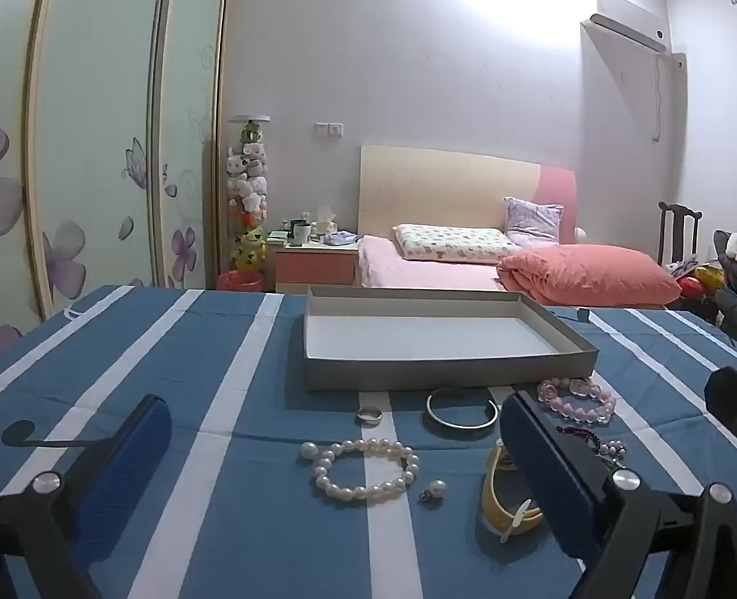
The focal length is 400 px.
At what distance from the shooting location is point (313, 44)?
2.038 metres

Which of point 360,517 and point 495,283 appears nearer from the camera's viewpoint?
point 360,517

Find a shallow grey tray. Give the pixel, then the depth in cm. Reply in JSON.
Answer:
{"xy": [446, 366], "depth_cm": 36.6}

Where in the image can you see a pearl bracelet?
(365, 468)

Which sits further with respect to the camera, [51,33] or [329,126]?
[329,126]

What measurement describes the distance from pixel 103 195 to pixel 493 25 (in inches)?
96.67

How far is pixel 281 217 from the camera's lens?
2369 millimetres

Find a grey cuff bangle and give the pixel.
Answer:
(461,413)

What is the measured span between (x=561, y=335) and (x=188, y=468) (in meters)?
0.447

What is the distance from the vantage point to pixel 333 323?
51.1cm

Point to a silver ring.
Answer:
[371,416]

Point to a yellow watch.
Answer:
(504, 503)

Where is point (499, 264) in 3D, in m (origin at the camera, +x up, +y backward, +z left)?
(0.162, -1.797, -0.621)

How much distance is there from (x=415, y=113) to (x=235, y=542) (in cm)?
243.2

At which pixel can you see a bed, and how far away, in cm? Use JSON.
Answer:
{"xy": [444, 268], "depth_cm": 189.4}

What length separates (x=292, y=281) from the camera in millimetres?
2151

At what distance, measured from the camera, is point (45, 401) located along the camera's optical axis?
0.887ft

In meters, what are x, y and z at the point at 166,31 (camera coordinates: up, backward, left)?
(1.101, -1.194, 0.810)

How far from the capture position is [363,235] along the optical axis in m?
2.368

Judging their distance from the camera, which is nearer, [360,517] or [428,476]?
[360,517]

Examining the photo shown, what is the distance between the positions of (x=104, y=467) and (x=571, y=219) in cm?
279.5

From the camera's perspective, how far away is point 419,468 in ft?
0.895

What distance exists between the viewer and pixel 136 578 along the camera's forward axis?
15.0cm
